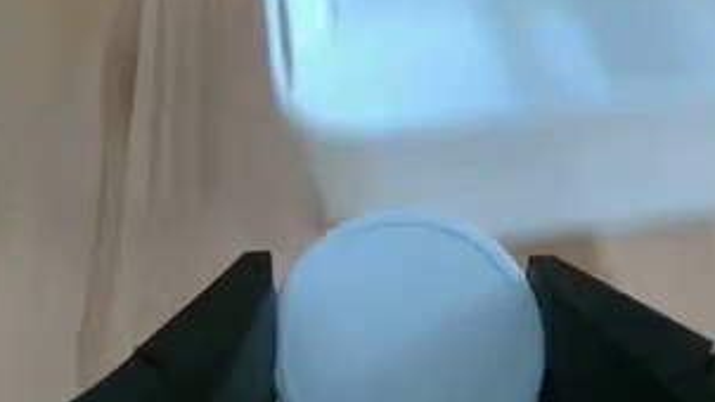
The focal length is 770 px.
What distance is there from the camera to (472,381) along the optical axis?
0.323 feet

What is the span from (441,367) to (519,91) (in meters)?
0.236

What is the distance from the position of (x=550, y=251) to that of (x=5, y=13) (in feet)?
0.940

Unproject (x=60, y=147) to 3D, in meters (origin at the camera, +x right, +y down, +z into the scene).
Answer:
(-0.126, -0.023, 0.321)

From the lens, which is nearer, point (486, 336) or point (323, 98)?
point (486, 336)

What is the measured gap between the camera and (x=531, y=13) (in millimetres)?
342

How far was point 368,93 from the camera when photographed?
322 millimetres

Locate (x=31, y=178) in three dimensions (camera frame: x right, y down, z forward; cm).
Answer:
(-13.5, -0.9, 31.3)

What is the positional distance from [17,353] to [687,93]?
235 mm

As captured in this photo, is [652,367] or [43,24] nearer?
[652,367]

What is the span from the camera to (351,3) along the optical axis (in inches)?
13.14

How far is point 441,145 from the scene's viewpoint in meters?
0.222

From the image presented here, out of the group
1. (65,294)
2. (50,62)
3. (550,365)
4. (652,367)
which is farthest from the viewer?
(50,62)

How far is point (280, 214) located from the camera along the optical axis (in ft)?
0.967

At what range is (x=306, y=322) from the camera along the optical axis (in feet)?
0.328

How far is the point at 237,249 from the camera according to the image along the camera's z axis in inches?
11.31
